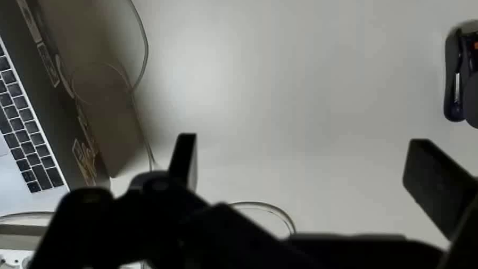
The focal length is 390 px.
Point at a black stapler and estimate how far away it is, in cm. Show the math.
Location: (470, 79)
Endpoints: (468, 123), (470, 29)
Size in the image = sqrt((470 - 468)^2 + (123 - 29)^2) = 94 px
Real size: about 12.1 cm
Distance = focal length * real size / size in the image = 390 * 12.1 / 94 = 50.2 cm
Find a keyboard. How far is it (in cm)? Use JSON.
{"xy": [5, 100], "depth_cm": 54.4}
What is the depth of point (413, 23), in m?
0.530
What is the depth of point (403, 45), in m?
0.539
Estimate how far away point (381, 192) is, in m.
0.613
